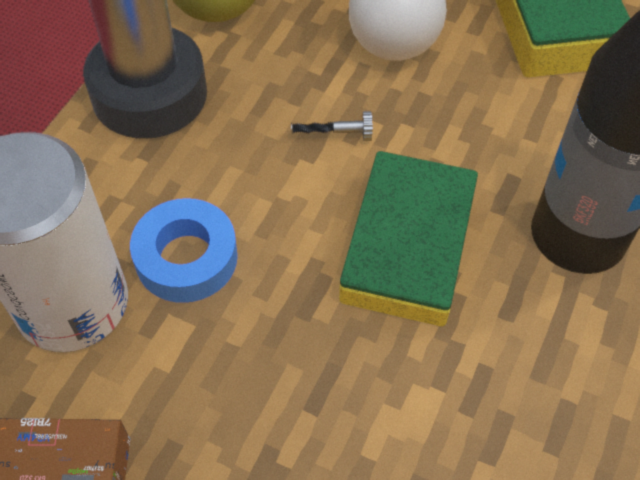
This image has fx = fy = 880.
(1) Estimate the camera's range to the can located at <55, 247>. [inches]
Solution: I'd estimate 16.4 in.
(2) Check whether the distance from the camera to the bolt located at <339, 127> is below 10 in.
Solution: No.
(3) Compared with the surface at <397, 97>, is the surface at <416, 217> closer to the camera?
Solution: Yes.
(4) what is distance of the sponge located at <409, 238> to the camera
[inches]
Solution: 20.2 in from the camera.
(5) What is the distance between the camera and the surface at <71, 33> in inches?
Solution: Around 63.9 in.
(6) So how far is the sponge located at <409, 238> from the can located at <55, 247> in inches?
Solution: Around 8.0 in.
